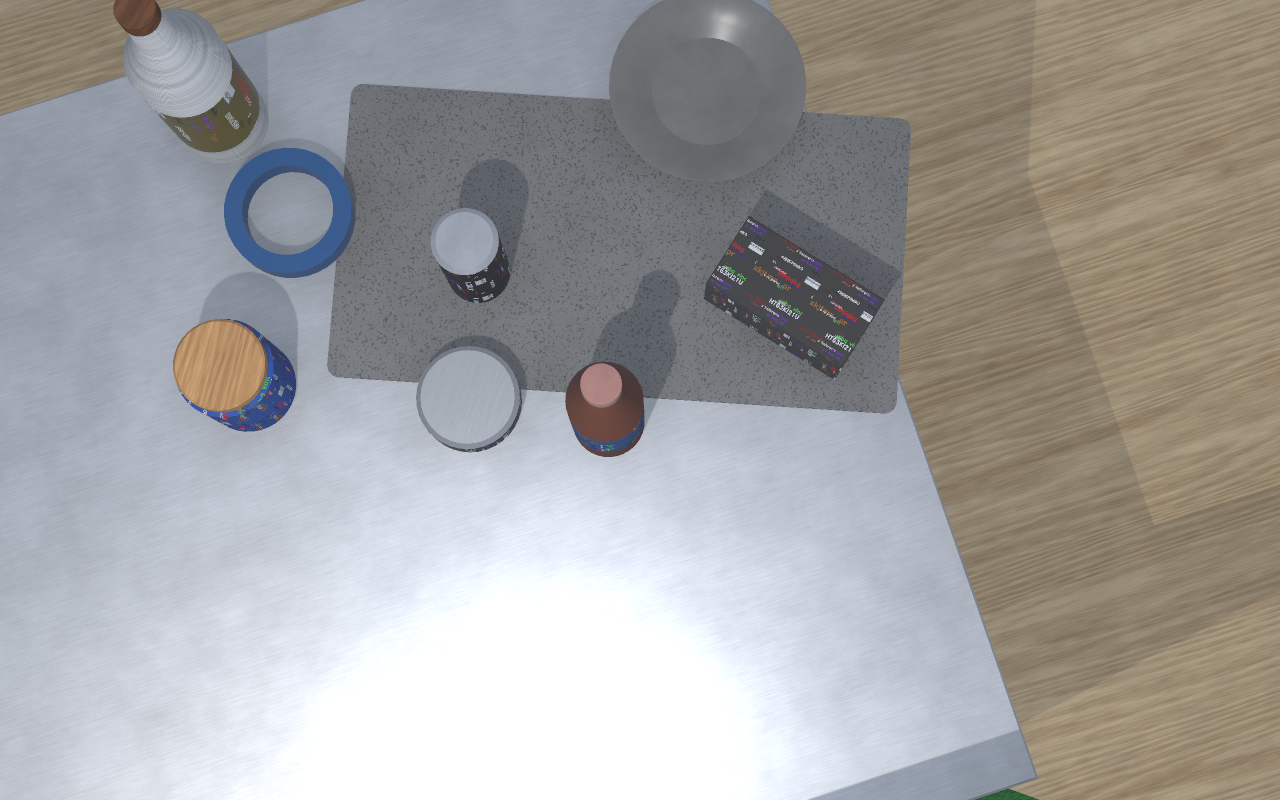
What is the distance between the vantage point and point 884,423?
1710 mm

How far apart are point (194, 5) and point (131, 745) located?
1300 millimetres

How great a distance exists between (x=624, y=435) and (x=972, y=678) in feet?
1.19

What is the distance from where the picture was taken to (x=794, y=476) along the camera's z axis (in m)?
1.71

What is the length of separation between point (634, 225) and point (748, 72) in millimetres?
163

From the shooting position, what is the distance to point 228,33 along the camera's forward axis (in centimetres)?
268.8

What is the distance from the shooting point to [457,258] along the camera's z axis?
1592 mm

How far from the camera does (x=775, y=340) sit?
1703 mm

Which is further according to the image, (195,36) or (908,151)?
(908,151)

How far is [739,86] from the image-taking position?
5.713 ft

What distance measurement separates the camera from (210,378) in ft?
5.22

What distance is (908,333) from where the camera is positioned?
8.629ft

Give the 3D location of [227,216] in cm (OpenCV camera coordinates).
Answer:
(-34.3, -15.3, 171.1)

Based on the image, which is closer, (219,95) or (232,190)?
(219,95)

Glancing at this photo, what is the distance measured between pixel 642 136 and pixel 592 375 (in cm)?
31.9

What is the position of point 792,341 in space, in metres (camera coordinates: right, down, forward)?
(0.123, -0.047, 1.662)

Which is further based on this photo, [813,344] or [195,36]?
[813,344]
